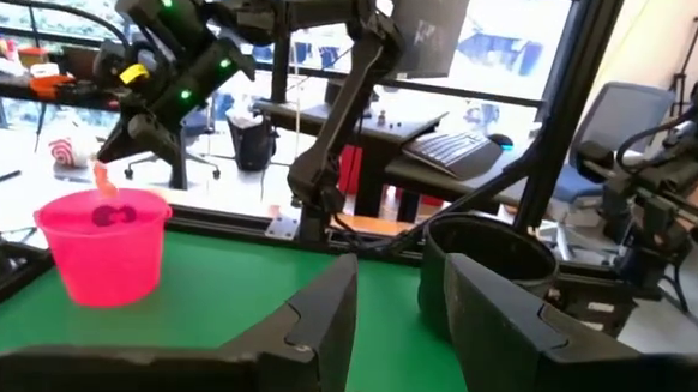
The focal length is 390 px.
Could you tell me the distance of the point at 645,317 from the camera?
2.03 meters

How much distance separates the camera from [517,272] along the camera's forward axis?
56.5 centimetres

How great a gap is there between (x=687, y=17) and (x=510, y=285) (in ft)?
12.36

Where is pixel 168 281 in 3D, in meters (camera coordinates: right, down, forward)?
(-0.264, 0.125, 0.565)

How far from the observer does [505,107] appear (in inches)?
135.78

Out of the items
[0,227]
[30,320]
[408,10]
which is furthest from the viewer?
[0,227]

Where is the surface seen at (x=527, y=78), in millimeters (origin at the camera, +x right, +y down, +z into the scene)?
(1560, -1028, 3392)

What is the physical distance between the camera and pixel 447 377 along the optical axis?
1.523ft

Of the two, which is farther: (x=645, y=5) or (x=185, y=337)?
(x=645, y=5)

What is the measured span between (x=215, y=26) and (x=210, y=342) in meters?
0.37

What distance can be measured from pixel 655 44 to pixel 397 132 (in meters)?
2.89

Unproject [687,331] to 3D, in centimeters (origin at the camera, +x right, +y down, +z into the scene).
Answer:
(176.8, 70.7, 196.7)

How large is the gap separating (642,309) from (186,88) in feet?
8.37

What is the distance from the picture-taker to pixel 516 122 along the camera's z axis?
3.49 meters

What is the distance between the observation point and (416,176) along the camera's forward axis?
3.220 feet

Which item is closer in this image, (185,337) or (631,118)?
(185,337)

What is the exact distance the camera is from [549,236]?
2.63 metres

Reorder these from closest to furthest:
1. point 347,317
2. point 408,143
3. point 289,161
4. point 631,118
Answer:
point 347,317
point 408,143
point 631,118
point 289,161

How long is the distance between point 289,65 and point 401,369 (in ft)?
3.04

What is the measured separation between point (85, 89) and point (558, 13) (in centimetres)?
345.0

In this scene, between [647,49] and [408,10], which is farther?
[647,49]

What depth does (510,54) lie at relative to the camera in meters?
3.34

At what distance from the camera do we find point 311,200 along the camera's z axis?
64.4 centimetres
